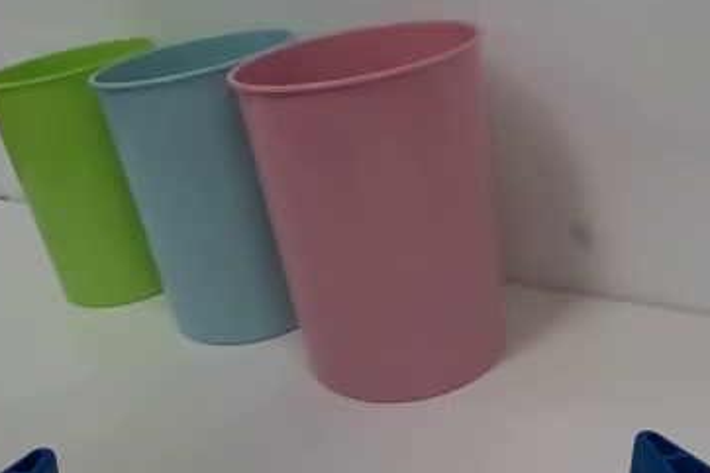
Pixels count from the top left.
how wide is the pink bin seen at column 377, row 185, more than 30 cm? No.
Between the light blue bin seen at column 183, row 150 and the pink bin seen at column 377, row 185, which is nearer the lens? pink bin
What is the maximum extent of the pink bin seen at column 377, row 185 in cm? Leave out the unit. 26.5
